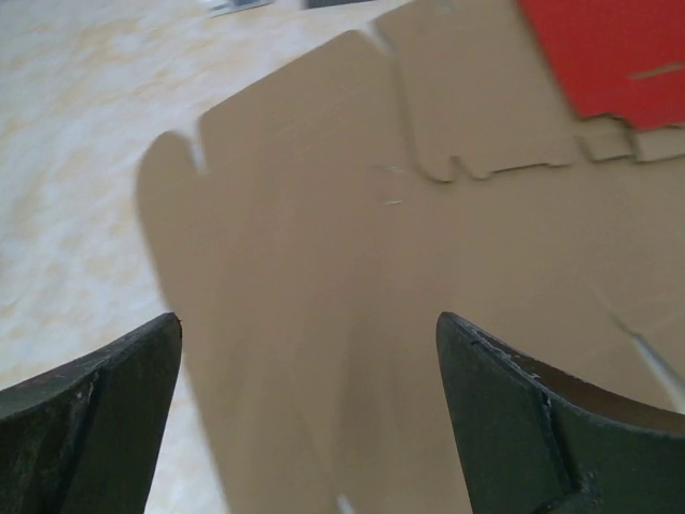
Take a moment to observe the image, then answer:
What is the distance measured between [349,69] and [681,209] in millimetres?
253

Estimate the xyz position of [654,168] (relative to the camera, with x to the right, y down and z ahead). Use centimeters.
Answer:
(19.4, -5.5, 29.6)

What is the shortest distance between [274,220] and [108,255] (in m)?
0.138

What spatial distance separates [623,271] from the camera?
272 mm

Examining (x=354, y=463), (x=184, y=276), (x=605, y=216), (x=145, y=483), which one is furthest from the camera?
(x=184, y=276)

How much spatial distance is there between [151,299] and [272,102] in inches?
7.35

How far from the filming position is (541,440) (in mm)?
84

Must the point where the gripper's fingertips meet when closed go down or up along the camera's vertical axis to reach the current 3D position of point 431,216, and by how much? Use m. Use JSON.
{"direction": "up", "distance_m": 0.048}

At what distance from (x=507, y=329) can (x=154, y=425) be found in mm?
209

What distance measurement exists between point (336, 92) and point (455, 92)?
9.3cm

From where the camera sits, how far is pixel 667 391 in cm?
24.1

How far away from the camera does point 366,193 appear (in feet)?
1.081

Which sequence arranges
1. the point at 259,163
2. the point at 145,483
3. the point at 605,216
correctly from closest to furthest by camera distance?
1. the point at 145,483
2. the point at 605,216
3. the point at 259,163

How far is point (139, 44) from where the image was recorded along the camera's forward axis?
0.464 meters

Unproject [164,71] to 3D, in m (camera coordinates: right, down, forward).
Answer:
(-0.172, -0.179, 0.437)

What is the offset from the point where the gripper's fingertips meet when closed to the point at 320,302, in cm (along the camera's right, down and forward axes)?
(-0.4, 0.8, 15.3)

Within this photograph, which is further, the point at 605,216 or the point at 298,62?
the point at 298,62

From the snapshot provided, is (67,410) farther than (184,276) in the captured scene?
No

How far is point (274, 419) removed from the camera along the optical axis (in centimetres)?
27.4

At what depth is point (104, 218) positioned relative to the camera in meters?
0.372

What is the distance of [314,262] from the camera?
1.032 ft

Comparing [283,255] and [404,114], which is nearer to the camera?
[283,255]

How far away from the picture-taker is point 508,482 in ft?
0.317

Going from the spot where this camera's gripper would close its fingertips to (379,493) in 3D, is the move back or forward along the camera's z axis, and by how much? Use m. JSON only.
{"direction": "forward", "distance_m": 0.098}

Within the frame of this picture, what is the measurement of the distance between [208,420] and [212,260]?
0.364 feet

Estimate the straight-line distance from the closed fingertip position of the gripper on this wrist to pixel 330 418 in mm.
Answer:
140

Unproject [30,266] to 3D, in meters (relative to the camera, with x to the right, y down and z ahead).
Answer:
(-0.257, 0.007, 0.366)
